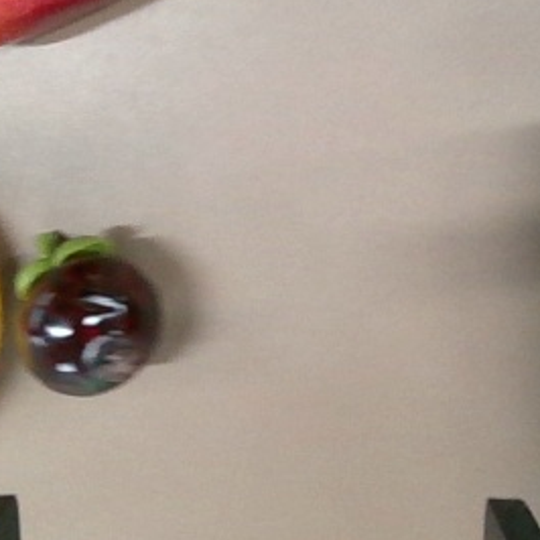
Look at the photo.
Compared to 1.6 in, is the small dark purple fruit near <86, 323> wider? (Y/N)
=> Y
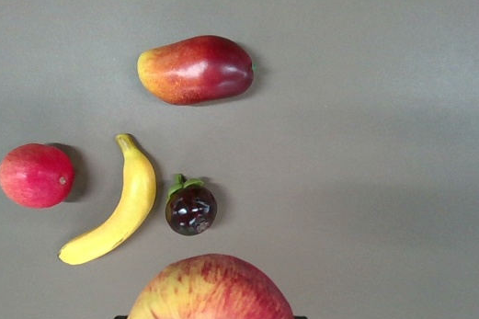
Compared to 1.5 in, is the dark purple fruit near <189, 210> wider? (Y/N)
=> Y
